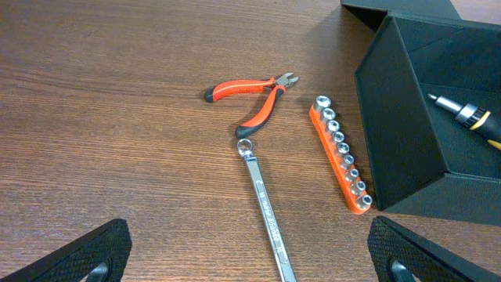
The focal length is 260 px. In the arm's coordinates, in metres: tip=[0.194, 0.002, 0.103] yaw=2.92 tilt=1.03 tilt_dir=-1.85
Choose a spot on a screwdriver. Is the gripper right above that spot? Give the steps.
Screwdriver: at (477, 118)
Spot straight below the gripper: (235, 268)
Error right in the image ≈ 0.256 m
Error up in the image ≈ 0.147 m
Image right, in the arm's axes = (cos(yaw), sin(yaw)) = (cos(2.92), sin(2.92)) = (-0.976, 0.220)
Image up, in the arm's axes = (-sin(yaw), cos(yaw)) = (-0.220, -0.976)
Move = error right × image right + error up × image up = 0.256 × (-0.976, 0.220) + 0.147 × (-0.220, -0.976) = (-0.282, -0.087) m
Goal = tip + move = (0.194, 0.002) + (-0.282, -0.087) = (-0.088, -0.085) m
Length of the move = √((-0.282)² + (-0.087)²) = 0.295 m
Lined up (within 0.02 m)? 0.295 ≥ 0.02, so no
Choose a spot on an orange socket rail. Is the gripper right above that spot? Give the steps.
Orange socket rail: at (334, 160)
Spot straight below the gripper: (235, 268)
Error right in the image ≈ 0.091 m
Error up in the image ≈ 0.094 m
Image right, in the arm's axes = (cos(yaw), sin(yaw)) = (cos(2.92), sin(2.92)) = (-0.976, 0.220)
Image up, in the arm's axes = (-sin(yaw), cos(yaw)) = (-0.220, -0.976)
Move = error right × image right + error up × image up = 0.091 × (-0.976, 0.220) + 0.094 × (-0.220, -0.976) = (-0.109, -0.072) m
Goal = tip + move = (0.194, 0.002) + (-0.109, -0.072) = (0.085, -0.070) m
Length of the move = √((-0.109)² + (-0.072)²) = 0.131 m
Lined up (within 0.02 m)? 0.131 ≥ 0.02, so no
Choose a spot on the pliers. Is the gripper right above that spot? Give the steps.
Pliers: at (232, 87)
Spot straight below the gripper: (235, 268)
Error right in the image ≈ -0.011 m
Error up in the image ≈ 0.177 m
Image right, in the arm's axes = (cos(yaw), sin(yaw)) = (cos(2.92), sin(2.92)) = (-0.976, 0.220)
Image up, in the arm's axes = (-sin(yaw), cos(yaw)) = (-0.220, -0.976)
Move = error right × image right + error up × image up = -0.011 × (-0.976, 0.220) + 0.177 × (-0.220, -0.976) = (-0.028, -0.175) m
Goal = tip + move = (0.194, 0.002) + (-0.028, -0.175) = (0.166, -0.173) m
Length of the move = √((-0.028)² + (-0.175)²) = 0.177 m
Lined up (within 0.02 m)? 0.177 ≥ 0.02, so no
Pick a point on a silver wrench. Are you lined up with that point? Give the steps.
Silver wrench: at (244, 145)
Spot straight below the gripper: (235, 268)
Error right in the image ≈ 0.004 m
Error up in the image ≈ 0.108 m
Image right, in the arm's axes = (cos(yaw), sin(yaw)) = (cos(2.92), sin(2.92)) = (-0.976, 0.220)
Image up, in the arm's axes = (-sin(yaw), cos(yaw)) = (-0.220, -0.976)
Move = error right × image right + error up × image up = 0.004 × (-0.976, 0.220) + 0.108 × (-0.220, -0.976) = (-0.028, -0.105) m
Goal = tip + move = (0.194, 0.002) + (-0.028, -0.105) = (0.166, -0.103) m
Length of the move = √((-0.028)² + (-0.105)²) = 0.109 m
Lined up (within 0.02 m)? 0.109 ≥ 0.02, so no
